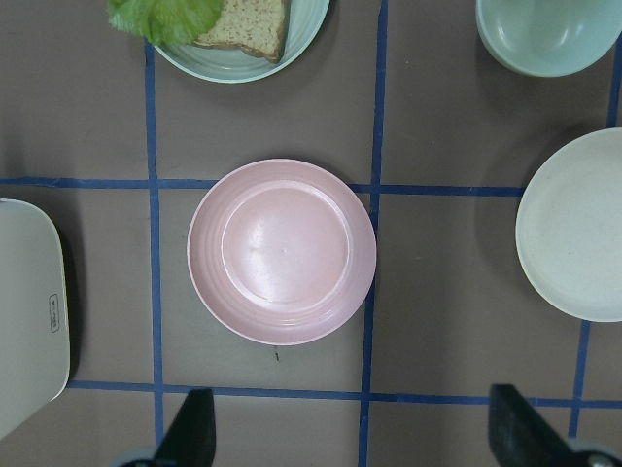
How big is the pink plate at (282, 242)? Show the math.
True size ~ 20.2 cm
Edges: (188, 252), (375, 252)
Apparent size = 375 - 188 = 187 px
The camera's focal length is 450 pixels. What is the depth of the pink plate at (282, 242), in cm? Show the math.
Distance = focal length * true size / apparent size = 450 * 20.2 / 187 = 48.6 cm
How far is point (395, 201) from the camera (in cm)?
49.1
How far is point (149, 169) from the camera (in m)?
0.494
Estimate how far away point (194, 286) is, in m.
0.484
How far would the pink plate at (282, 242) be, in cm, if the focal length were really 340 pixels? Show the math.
Distance = focal length * true size / apparent size = 340 * 20.2 / 187 = 36.7 cm
